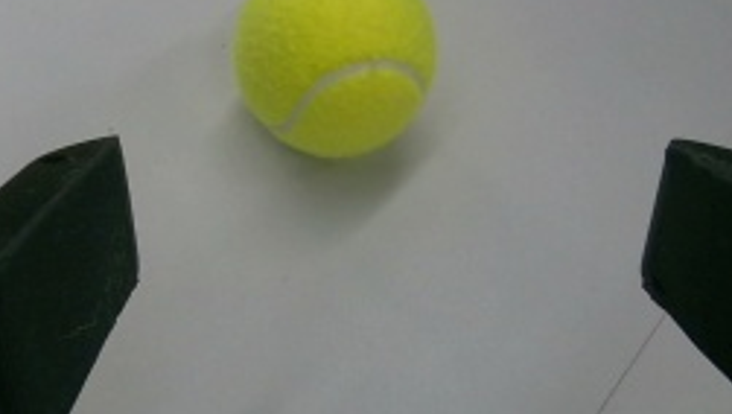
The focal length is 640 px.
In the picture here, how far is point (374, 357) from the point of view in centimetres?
19.4

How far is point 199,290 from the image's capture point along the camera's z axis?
0.636ft

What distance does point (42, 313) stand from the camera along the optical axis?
7.3cm

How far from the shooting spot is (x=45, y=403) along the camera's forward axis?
7.4cm

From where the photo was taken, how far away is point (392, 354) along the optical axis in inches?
7.68

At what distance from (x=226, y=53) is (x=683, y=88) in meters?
0.199

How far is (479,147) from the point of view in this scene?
0.803 ft

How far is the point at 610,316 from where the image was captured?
218mm

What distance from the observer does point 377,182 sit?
0.745 feet

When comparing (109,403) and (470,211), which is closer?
(109,403)

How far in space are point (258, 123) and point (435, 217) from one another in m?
0.073

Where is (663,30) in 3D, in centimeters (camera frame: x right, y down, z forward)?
(14.0, -8.3, 30.4)

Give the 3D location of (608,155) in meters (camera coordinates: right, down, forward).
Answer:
(0.096, -0.020, 0.256)

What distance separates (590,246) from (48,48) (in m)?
0.212

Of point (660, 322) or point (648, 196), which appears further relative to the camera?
point (648, 196)

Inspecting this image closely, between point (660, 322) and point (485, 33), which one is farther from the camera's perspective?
point (485, 33)

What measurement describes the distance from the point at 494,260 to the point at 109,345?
127 millimetres
